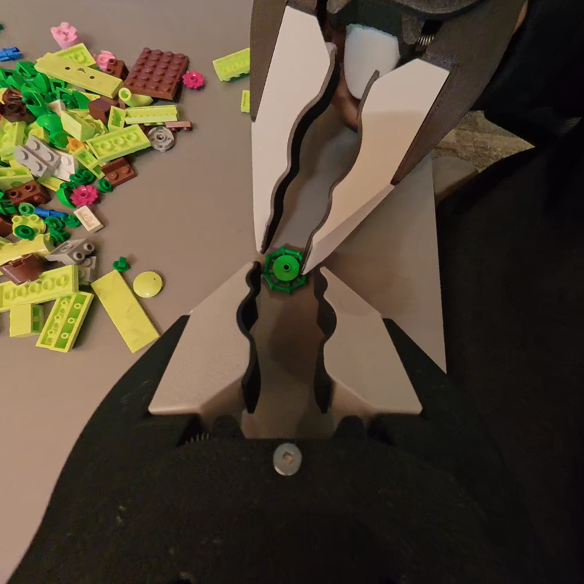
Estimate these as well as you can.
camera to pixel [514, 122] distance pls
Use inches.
around 9.5 inches
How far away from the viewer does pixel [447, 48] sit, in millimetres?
around 87 millimetres
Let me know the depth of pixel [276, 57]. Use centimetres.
around 10.1 centimetres
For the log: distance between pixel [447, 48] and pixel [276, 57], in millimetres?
around 64 millimetres
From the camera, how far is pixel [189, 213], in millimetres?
around 159 millimetres
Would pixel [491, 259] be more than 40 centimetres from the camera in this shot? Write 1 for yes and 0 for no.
0
